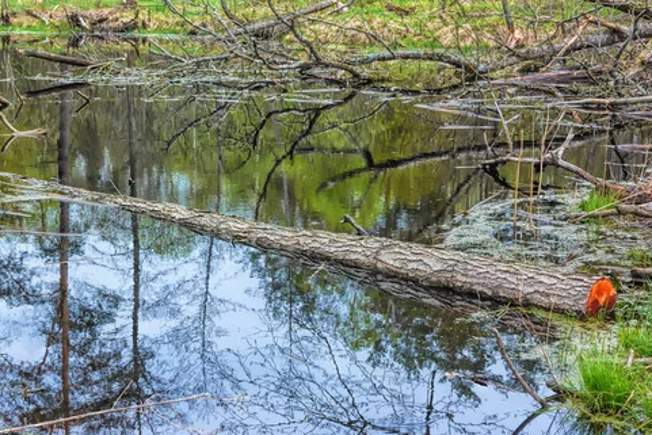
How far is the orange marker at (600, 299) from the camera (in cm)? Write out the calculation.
Edges: (597, 277), (597, 314)
Actual size across the line of sight ≈ 17.9 cm
Size in pixels = 314 − 277 = 37 px
Focal length ≈ 830 px
Depth = focal length × actual size ÷ size in pixels = 830 × 17.9 ÷ 37 = 401.5 cm
